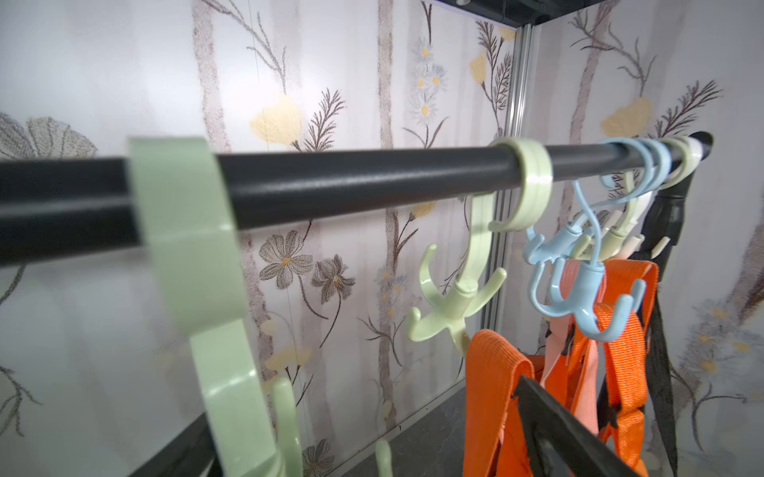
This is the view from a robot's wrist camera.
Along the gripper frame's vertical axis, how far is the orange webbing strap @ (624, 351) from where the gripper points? down by 68 millimeters
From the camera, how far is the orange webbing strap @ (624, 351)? 191 millimeters
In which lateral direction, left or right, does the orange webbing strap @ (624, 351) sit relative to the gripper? right
